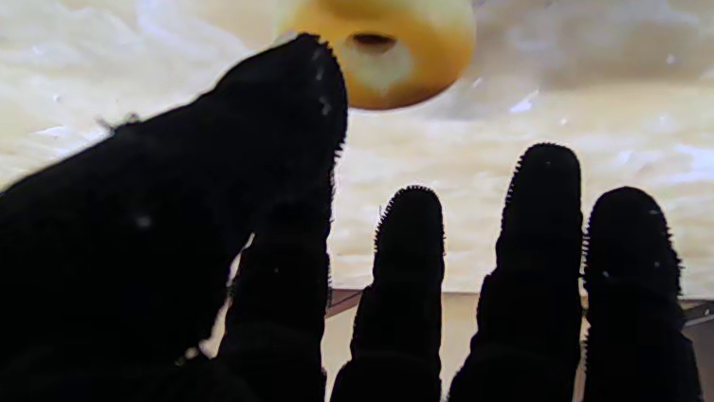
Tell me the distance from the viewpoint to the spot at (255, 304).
12.3 cm
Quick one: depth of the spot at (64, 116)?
19.5 cm
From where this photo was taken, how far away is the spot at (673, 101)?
16.4 cm
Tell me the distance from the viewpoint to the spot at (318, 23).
12.6 cm
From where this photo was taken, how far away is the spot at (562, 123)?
18.0 cm
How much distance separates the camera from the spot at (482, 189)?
23.8 cm
